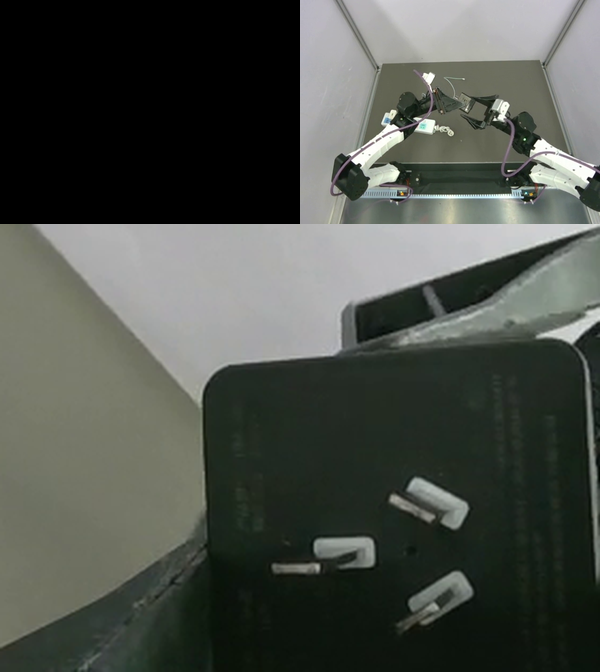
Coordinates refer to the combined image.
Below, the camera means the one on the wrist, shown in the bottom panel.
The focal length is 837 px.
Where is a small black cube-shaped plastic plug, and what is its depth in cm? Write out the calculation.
Pixel: (404, 549)
Endpoints: (213, 568), (599, 544)
Size in the image = sqrt((599 - 213)^2 + (568 - 544)^2) = 387 px
Physical size ≈ 5.9 cm
Depth = focal length * physical size / size in the image = 837 * 5.9 / 387 = 12.8 cm
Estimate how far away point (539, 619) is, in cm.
12.0
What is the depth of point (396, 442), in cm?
12.3
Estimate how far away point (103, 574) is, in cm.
57.3
